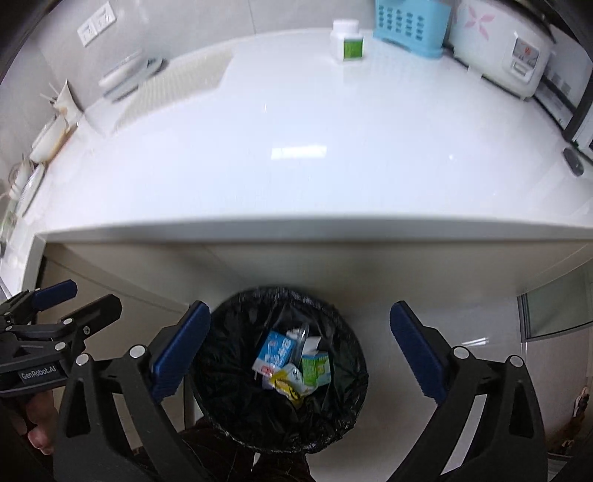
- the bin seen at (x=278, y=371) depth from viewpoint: 45.0 centimetres.
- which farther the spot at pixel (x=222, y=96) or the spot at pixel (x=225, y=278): The spot at pixel (x=225, y=278).
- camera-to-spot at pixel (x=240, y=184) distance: 16.9 centimetres.
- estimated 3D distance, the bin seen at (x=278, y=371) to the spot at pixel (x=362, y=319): 51.1 centimetres.
